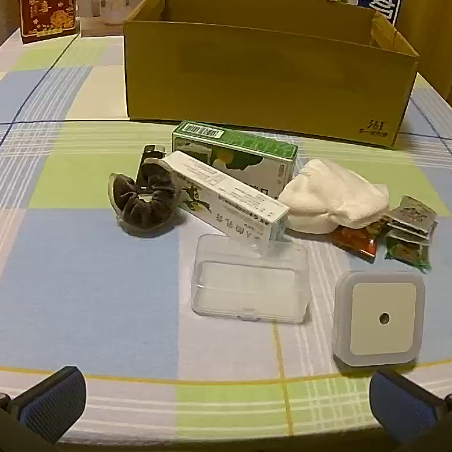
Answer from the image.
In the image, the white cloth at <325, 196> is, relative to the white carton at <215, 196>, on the right.
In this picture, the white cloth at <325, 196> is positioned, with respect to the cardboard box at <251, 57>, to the right.
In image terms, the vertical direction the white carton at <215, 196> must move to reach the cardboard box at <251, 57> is up.
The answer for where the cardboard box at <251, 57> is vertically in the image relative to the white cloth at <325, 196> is up.
